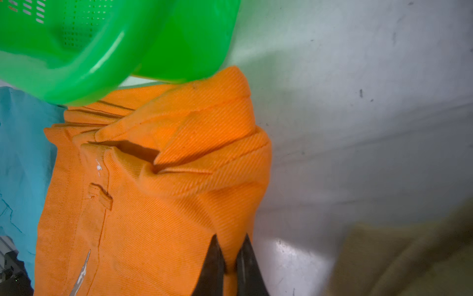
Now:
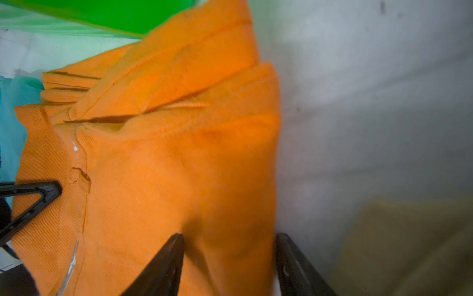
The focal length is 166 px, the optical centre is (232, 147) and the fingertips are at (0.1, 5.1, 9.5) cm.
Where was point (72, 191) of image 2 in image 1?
[88, 205]
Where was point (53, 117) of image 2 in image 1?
[76, 136]
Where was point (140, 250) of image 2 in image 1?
[155, 268]
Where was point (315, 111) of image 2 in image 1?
[314, 156]
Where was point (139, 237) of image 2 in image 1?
[155, 257]
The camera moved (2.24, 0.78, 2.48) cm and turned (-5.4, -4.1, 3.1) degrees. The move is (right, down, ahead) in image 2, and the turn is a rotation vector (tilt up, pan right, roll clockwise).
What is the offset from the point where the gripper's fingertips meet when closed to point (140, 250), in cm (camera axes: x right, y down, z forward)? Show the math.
Same point in image 1: (155, 268)
Lens distortion: small
Corrected for the turn = (155, 268) rotated by (5.4, 4.1, -3.1) degrees = (179, 246)
Parallax in x = 179 - 140 = 39 px
Pixels from centre = 179 - 232 = -53 px
Depth = (focal length * move right - pixels from centre * move ahead) / parallax = (166 * 2.24 - (-53) * 2.48) / 39 = (371.84 - (-131.44)) / 39 = 503.28 / 39 = 12.9 cm
Right of the camera ~ -7.2 cm
Down from the camera ~ 7.4 cm
Offset = (right, down, depth) - fingertips = (-7.2, 7.4, 12.9) - (0.1, 5.1, 9.5) = (-7.3, 2.3, 3.4) cm
If I closed now, would that point be between the fingertips? no
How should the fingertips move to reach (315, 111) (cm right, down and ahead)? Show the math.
Same point in image 1: (314, 156)
Lens distortion: small, but non-square pixels can throw off triangulation
Depth by eye ~ 7.9 cm
Right of the camera = (x - centre x) * depth / focal length = (315 - 232) * 7.9 / 166 = 4.0 cm
Down from the camera = (y - centre y) * depth / focal length = (111 - 147) * 7.9 / 166 = -1.7 cm
Offset = (right, down, depth) - fingertips = (4.0, -1.7, 7.9) - (0.1, 5.1, 9.5) = (3.9, -6.8, -1.6) cm
If I closed now, would that point be between the fingertips? no
